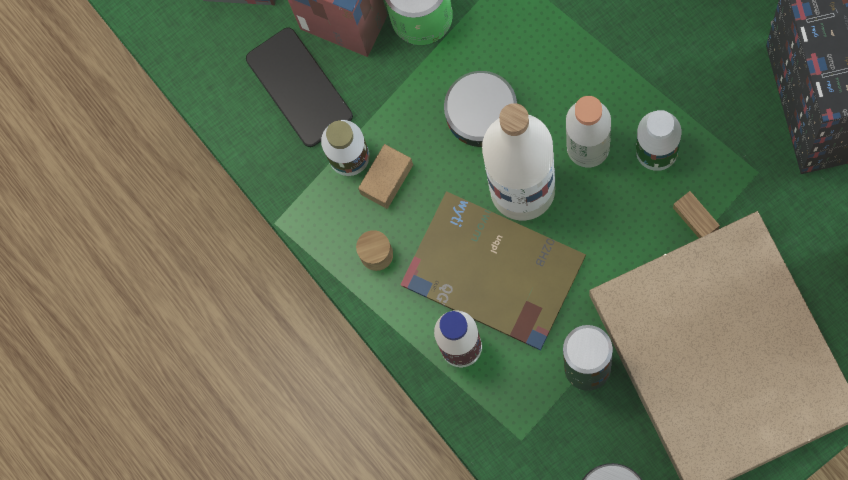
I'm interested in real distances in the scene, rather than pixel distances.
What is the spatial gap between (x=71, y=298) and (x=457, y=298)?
951mm

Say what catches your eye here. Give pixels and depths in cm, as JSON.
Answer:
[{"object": "bottle", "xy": [588, 132], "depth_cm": 223.4}]

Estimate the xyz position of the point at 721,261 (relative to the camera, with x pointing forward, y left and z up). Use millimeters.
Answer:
(2281, -335, -24)

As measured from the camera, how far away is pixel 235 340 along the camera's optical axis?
304.7 centimetres

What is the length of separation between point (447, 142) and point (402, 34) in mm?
138

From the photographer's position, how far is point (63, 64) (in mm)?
3164

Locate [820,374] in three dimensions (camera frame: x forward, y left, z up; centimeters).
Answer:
(224.5, -44.0, -14.9)

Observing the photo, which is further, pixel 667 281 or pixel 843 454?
pixel 843 454

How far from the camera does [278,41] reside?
7.909 feet

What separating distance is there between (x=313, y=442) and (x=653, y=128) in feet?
3.174

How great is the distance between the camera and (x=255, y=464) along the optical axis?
9.854 ft

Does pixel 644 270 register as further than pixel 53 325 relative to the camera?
No

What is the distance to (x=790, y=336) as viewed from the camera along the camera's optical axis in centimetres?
225.7

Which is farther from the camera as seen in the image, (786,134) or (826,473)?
(826,473)

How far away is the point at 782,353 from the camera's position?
2.253m

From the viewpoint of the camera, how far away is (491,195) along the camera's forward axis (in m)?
2.330

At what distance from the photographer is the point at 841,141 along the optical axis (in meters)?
2.221

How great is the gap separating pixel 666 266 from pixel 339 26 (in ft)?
1.523
